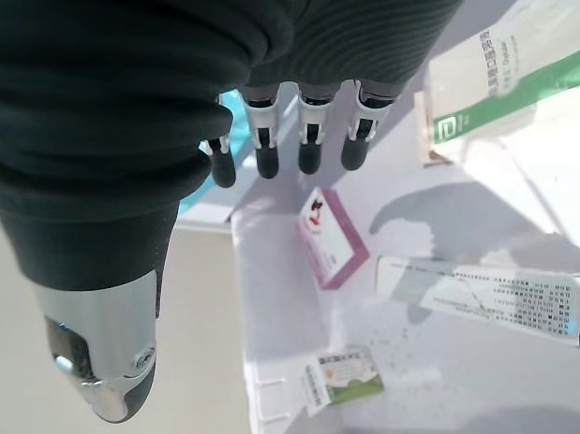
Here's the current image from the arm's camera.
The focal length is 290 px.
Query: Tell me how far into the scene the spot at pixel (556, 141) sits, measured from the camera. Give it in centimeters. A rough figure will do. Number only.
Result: 18
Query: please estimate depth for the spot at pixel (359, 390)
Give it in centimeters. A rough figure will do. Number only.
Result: 27
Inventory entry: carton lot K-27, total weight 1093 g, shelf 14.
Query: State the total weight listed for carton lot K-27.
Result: The listed total weight of carton lot K-27 is 1093 g.
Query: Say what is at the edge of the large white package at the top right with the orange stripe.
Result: The stripe is green, not orange.
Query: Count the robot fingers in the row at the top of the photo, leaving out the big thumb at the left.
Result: Four
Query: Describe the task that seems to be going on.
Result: A robot hand seems to be reaching into a white bin to pick up packaged items.
